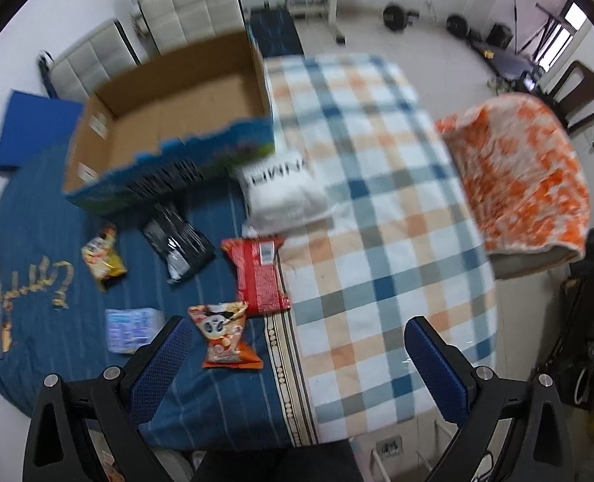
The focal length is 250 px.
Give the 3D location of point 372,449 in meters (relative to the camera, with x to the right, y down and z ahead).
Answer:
(0.355, 0.985, 0.860)

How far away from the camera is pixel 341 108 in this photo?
39.8 centimetres

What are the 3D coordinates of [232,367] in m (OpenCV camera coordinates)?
(-0.087, 0.170, 0.303)

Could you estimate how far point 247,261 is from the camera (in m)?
0.310

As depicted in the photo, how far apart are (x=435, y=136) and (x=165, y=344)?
1.598 feet

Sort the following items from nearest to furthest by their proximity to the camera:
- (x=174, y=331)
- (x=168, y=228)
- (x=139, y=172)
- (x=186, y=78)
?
(x=174, y=331) → (x=139, y=172) → (x=168, y=228) → (x=186, y=78)

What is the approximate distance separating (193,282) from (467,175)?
2.176ft

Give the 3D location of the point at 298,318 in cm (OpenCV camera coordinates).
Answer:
(0.2, 10.2, 32.2)

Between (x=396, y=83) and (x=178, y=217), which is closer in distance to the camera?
(x=178, y=217)

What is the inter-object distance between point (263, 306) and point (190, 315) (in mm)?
96

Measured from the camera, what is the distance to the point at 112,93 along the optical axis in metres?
0.348

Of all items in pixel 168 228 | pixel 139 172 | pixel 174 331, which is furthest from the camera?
pixel 168 228

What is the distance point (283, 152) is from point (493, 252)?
498 mm

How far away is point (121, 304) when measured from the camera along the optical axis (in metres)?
0.326

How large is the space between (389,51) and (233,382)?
2.150 metres

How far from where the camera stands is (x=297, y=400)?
290 millimetres

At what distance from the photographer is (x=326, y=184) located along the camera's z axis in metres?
0.366

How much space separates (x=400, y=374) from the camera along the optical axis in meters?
0.294

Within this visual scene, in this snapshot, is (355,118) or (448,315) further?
(355,118)

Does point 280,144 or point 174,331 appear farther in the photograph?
point 280,144

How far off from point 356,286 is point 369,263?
37mm

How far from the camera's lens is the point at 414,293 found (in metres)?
0.324

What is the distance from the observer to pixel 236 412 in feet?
0.935
